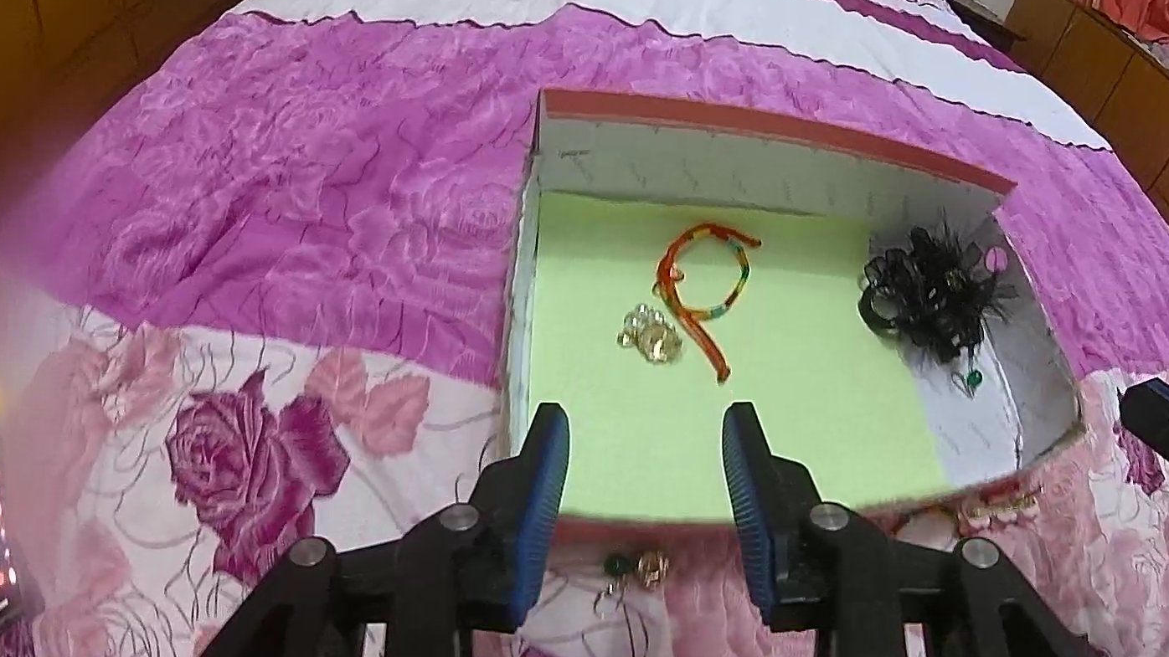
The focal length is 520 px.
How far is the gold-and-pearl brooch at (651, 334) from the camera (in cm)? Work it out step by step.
True span: about 3.0 cm
Edge pixels: (624, 319), (681, 352)
Apparent span = sqrt((681 - 624)^2 + (352 - 319)^2) = 66 px
Distance = focal length * true span / apparent span = 520 * 3.0 / 66 = 23.6 cm
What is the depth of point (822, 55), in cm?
51.5
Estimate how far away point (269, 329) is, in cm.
19.8
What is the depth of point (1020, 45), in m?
1.570
